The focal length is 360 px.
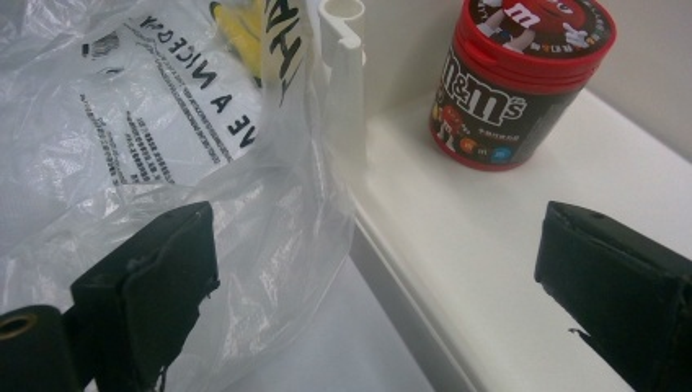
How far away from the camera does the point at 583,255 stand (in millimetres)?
74

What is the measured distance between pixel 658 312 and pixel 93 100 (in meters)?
0.266

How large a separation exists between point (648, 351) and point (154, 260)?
0.090m

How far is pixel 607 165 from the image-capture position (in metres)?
0.204

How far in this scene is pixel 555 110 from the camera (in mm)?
158

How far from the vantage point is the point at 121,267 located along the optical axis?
0.201 feet

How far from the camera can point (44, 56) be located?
0.679ft

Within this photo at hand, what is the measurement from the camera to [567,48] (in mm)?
139

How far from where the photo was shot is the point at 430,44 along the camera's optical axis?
19.4 cm

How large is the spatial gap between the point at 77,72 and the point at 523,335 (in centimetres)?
29.0

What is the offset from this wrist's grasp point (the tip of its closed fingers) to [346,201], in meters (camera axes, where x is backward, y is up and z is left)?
(-0.034, 0.004, 0.008)

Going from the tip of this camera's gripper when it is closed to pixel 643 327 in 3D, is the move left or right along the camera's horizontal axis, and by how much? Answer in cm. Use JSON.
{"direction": "right", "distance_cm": 4.4}

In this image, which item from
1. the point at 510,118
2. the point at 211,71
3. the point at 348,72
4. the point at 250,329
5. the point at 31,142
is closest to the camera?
the point at 250,329

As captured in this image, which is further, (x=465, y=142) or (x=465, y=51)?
(x=465, y=142)

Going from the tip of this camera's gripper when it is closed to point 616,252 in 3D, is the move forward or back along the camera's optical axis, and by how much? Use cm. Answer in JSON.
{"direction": "back", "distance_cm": 4.5}

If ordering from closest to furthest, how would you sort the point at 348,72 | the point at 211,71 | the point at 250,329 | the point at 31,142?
the point at 250,329 → the point at 348,72 → the point at 31,142 → the point at 211,71

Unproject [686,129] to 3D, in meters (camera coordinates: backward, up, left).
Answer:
(-0.203, 0.038, -0.196)

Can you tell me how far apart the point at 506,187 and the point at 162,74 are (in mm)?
221

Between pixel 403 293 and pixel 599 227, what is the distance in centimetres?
7.9

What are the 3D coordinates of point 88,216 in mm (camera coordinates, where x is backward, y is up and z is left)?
(-145, -9, 105)

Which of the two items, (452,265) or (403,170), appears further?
(403,170)

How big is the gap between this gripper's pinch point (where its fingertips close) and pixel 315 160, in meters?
0.033

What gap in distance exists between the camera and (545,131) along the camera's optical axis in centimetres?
17.4

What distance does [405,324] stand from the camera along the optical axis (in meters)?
0.150

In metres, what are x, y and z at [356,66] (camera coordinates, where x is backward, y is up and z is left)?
(-0.138, 0.050, -0.004)

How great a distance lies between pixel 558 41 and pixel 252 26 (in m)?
0.190

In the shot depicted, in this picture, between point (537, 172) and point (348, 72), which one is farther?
point (537, 172)
